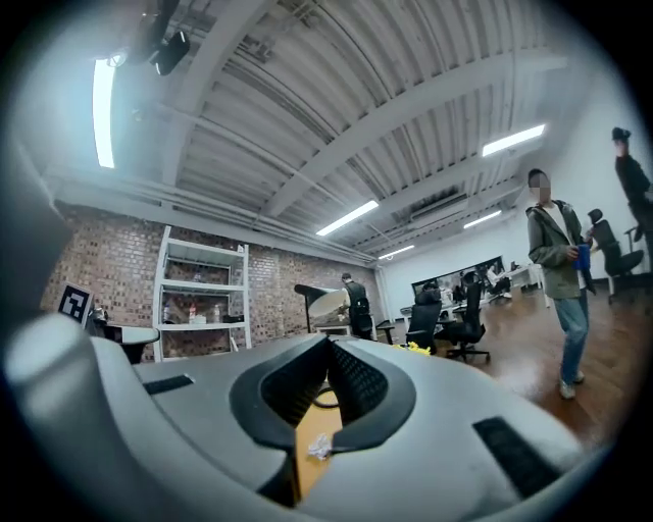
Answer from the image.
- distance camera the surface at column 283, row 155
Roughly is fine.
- approx. 1.8 m
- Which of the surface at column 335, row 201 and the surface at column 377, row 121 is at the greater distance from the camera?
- the surface at column 335, row 201
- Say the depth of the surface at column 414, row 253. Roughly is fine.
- approx. 5.0 m
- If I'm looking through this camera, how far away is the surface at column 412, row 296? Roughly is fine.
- approx. 5.0 m
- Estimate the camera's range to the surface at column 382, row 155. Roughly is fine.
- approx. 2.0 m
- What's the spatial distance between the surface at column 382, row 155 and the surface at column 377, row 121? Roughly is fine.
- approx. 0.7 m
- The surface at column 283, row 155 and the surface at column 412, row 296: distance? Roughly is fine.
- approx. 5.6 m
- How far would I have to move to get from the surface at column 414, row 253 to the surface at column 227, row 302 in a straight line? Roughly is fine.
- approx. 5.5 m
